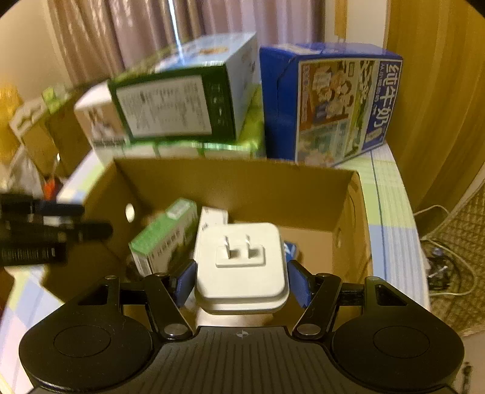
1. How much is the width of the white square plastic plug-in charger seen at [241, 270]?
Something like 5.0cm.
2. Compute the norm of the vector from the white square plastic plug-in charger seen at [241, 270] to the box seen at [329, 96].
Around 28.9cm, point to point.
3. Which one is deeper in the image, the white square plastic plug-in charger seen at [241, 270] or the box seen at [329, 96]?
The more distant is the box.
